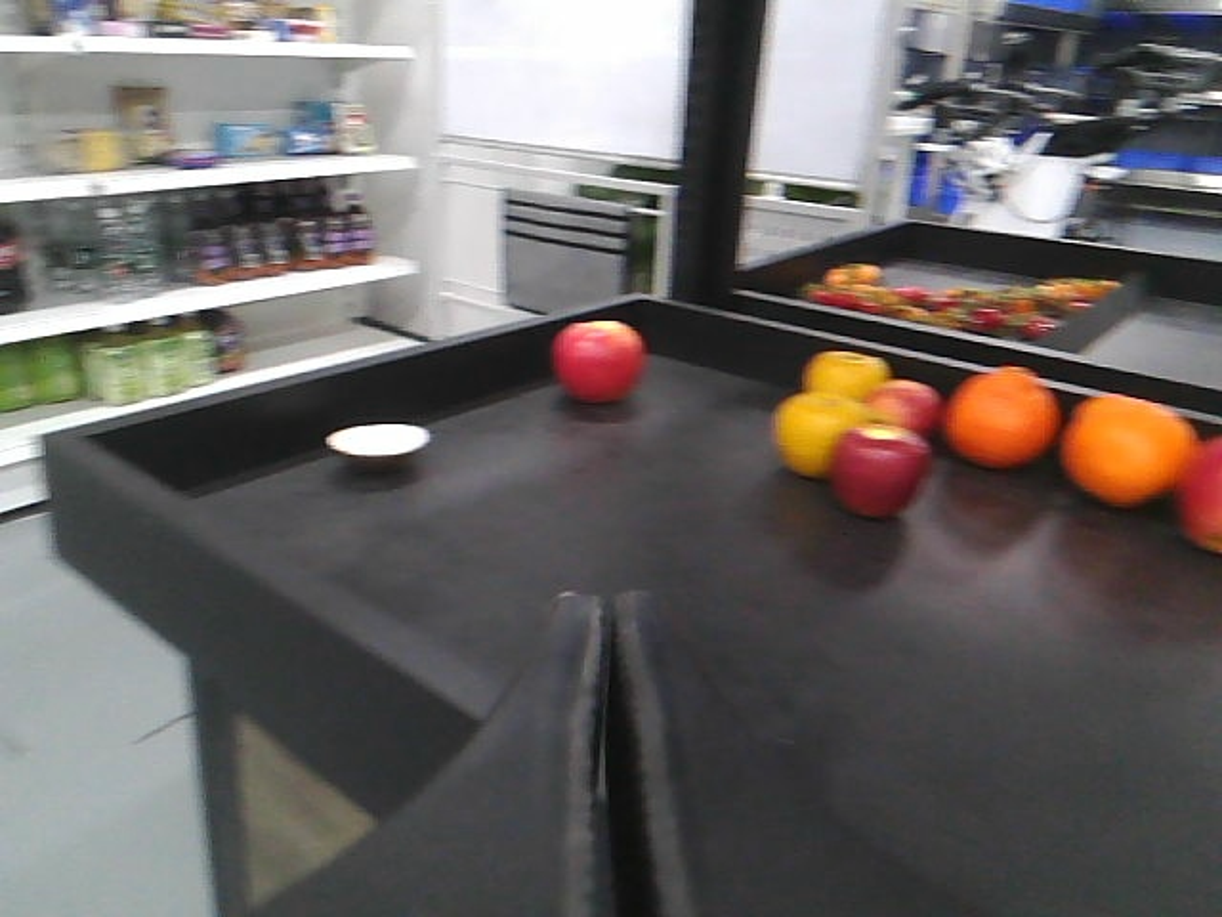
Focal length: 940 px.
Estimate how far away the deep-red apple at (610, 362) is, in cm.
99.1
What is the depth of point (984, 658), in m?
0.61
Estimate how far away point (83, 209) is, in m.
2.35
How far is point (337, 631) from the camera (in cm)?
48.9
